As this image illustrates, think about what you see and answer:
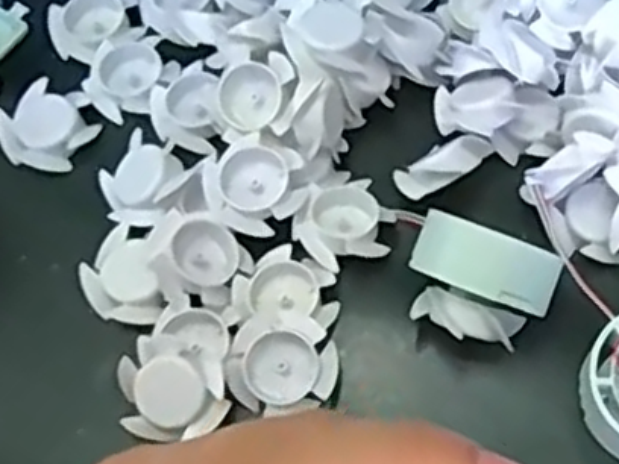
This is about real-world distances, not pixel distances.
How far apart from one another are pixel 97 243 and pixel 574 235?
0.195 meters

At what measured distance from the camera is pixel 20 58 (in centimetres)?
43.4

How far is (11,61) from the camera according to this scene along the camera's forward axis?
432 millimetres

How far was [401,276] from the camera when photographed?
0.386 m

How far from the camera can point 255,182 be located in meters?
0.392

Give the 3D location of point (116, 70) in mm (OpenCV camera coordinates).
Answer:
(-86, -73, 438)

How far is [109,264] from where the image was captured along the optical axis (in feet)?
1.280

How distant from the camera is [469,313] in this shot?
34.5cm

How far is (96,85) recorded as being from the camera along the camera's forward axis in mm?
431

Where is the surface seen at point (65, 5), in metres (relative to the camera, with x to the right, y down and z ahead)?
(-0.110, -0.104, 0.447)

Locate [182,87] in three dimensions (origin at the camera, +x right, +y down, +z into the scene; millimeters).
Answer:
(-55, -64, 426)

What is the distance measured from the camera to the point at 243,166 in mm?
392

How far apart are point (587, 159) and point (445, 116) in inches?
2.50

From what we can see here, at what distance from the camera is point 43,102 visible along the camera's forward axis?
0.430 meters

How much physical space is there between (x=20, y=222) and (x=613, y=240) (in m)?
0.247
